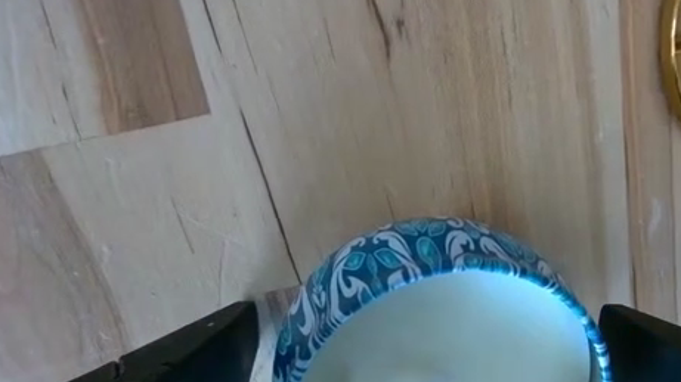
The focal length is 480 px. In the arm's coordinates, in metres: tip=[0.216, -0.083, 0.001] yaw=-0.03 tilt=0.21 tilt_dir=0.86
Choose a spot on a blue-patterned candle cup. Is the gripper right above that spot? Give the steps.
Blue-patterned candle cup: at (440, 367)
Spot straight below the gripper: (431, 335)
Gap right in the picture ≈ -0.002 m
Gap up in the picture ≈ -0.001 m
Picture right, in the arm's axes = (cos(yaw), sin(yaw)) = (cos(-0.03), sin(-0.03)) = (1.000, -0.030)
Picture up, in the arm's axes = (-sin(yaw), cos(yaw)) = (0.030, 1.000)
Move = gap right × picture right + gap up × picture up = -0.002 × (1.000, -0.030) + (-0.001) × (0.030, 1.000) = (-0.002, -0.001) m
Goal = tip + move = (0.216, -0.083) + (-0.002, -0.001) = (0.214, -0.084) m
Distance to move = √((-0.002)² + (-0.001)²) = 0.002 m
Lined up (within 0.02 m)? 0.002 < 0.02, so yes
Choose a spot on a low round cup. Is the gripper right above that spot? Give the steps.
Low round cup: at (421, 248)
Spot straight below the gripper: (431, 335)
Gap right in the picture ≈ -0.008 m
Gap up in the picture ≈ 0.026 m
Picture right, in the arm's axes = (cos(yaw), sin(yaw)) = (cos(-0.03), sin(-0.03)) = (1.000, -0.030)
Picture up, in the arm's axes = (-sin(yaw), cos(yaw)) = (0.030, 1.000)
Move = gap right × picture right + gap up × picture up = -0.008 × (1.000, -0.030) + 0.026 × (0.030, 1.000) = (-0.007, 0.026) m
Goal = tip + move = (0.216, -0.083) + (-0.007, 0.026) = (0.209, -0.057) m
Distance to move = √((-0.007)² + 0.026²) = 0.027 m
Lined up (within 0.02 m)? 0.027 ≥ 0.02, so no
